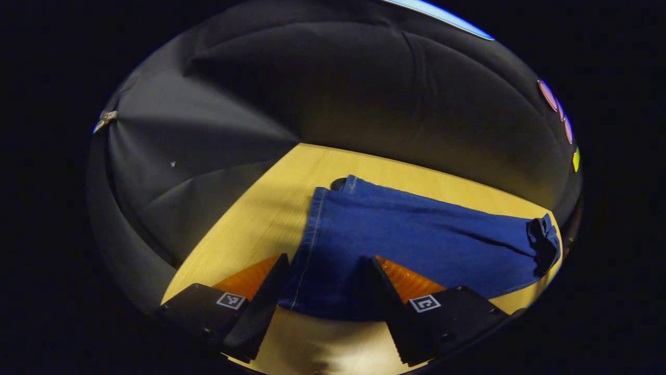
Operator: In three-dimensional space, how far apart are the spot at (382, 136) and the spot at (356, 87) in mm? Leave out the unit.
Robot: 118
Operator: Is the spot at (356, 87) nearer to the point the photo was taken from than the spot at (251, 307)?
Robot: no
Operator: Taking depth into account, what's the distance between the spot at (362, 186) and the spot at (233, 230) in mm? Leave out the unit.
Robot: 192
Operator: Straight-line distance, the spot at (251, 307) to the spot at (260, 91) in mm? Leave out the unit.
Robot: 335
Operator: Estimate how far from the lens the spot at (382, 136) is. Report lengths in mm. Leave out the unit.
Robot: 285
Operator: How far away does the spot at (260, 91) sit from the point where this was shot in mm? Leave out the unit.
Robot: 232
